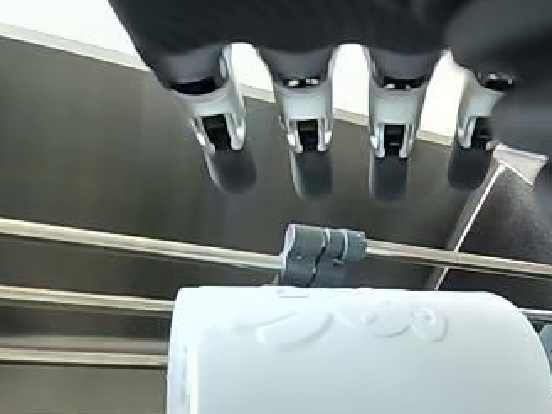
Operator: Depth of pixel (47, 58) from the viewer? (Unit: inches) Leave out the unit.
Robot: 12.2
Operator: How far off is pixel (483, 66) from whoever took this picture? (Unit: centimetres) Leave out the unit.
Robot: 6.4
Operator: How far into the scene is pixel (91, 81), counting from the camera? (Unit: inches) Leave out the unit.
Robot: 12.5
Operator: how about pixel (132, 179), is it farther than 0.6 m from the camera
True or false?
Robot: false
